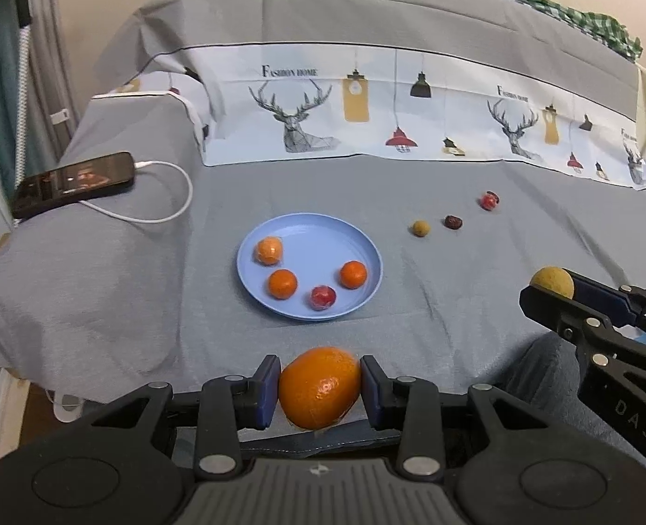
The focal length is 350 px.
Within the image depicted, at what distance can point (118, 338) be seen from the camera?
0.914 feet

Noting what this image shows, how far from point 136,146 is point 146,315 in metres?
0.245

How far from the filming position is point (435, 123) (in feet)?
2.662

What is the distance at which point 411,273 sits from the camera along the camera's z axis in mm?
506

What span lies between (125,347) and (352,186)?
1.629ft

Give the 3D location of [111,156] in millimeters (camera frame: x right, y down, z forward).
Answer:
(-272, -140, 373)

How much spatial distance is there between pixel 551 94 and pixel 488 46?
0.866 ft

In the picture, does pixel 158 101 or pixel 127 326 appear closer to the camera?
pixel 127 326

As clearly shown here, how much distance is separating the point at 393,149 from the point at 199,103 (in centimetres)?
44.2

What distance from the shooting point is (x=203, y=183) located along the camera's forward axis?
0.619m

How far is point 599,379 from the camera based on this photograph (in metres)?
0.095

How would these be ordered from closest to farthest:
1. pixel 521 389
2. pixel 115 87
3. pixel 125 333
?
1. pixel 125 333
2. pixel 521 389
3. pixel 115 87

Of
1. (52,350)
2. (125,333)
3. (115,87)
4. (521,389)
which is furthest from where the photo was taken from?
(115,87)

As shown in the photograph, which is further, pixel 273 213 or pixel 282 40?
pixel 282 40

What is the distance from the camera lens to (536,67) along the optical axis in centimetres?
74.5

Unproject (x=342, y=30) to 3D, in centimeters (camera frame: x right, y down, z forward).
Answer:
(4.6, -54.4, 67.8)

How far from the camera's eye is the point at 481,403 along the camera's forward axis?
0.081m

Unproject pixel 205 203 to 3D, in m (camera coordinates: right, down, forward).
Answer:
(-0.208, -0.106, 0.585)

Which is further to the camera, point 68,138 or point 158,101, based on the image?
point 68,138

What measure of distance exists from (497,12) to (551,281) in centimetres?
92.1

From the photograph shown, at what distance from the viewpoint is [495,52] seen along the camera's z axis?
725 mm

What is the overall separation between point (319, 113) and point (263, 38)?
0.743 feet

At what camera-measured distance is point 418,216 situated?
0.606 metres
